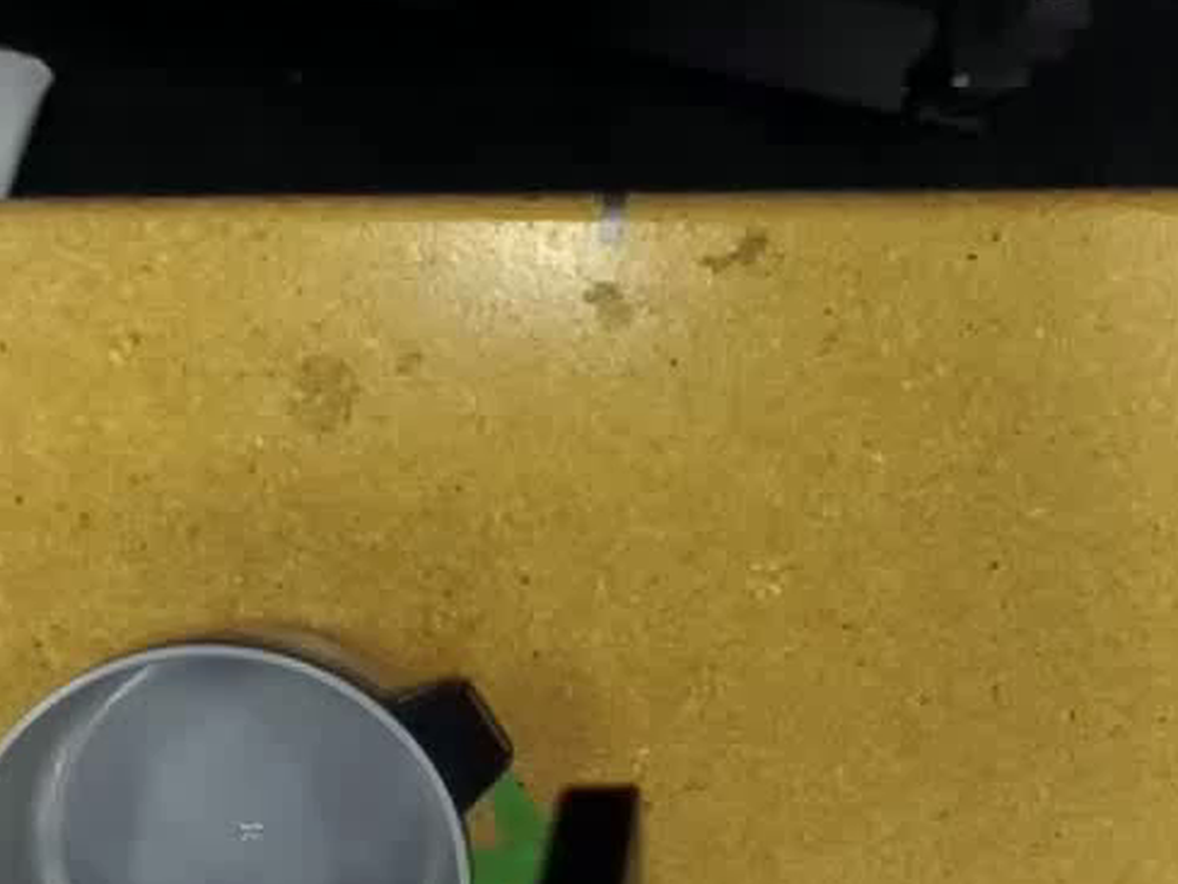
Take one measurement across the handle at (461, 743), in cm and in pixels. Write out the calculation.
True span ≈ 3.1 cm
Edges: (422, 686), (491, 786)
Span in pixels = √((491 − 422)² + (786 − 686)²) = 121 px
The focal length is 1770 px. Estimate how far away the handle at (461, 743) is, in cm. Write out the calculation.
Depth = focal length × true span ÷ span in pixels = 1770 × 3.1 ÷ 121 = 45.3 cm
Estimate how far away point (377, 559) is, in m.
0.493
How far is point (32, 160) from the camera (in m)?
1.169
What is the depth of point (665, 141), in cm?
122.6
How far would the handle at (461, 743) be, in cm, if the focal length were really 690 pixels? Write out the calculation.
Depth = focal length × true span ÷ span in pixels = 690 × 3.1 ÷ 121 = 17.7 cm
